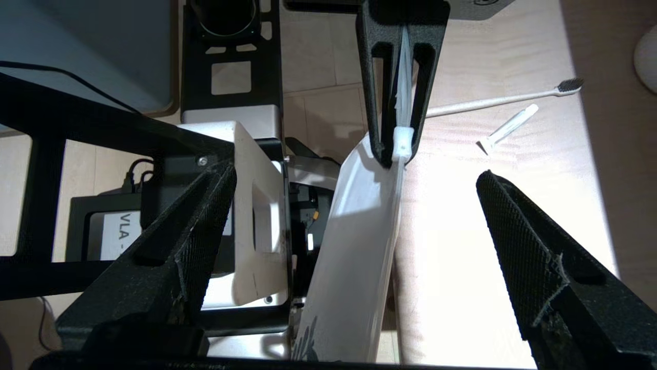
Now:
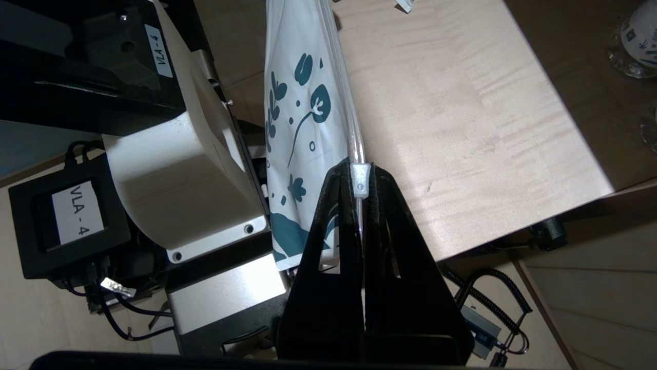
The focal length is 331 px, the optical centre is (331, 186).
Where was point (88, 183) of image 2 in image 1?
[138, 213]
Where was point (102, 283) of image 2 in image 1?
hidden
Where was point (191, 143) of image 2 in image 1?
[230, 301]
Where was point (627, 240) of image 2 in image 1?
out of view
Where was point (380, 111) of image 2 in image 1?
[427, 252]
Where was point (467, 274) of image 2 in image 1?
hidden
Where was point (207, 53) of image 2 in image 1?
[279, 109]
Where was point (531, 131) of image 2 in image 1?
hidden
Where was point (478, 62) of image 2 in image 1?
hidden
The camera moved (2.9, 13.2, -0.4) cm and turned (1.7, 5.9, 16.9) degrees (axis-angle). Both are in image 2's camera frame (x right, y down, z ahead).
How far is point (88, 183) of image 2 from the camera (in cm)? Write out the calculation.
Match in image 1: (138, 213)
Lens distortion: small
With the camera's turn undone = (138, 213) rotated by (-1.7, -5.9, -16.9) degrees = (108, 289)
Shift in y = 289 − 183 = 106 px
Pixels from centre = 289 − 186 = 103 px
Depth = (focal length × move down − pixels from centre × move ahead) / shift = (331 × 13.2 − 103 × (-0.4)) / 106 = (4369.2 − (-41.2)) / 106 = 4410.4 / 106 = 41.6 cm
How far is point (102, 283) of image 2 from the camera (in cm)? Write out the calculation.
Match in image 1: hidden, so can't triangulate
Estimated depth ≈ 39.7 cm
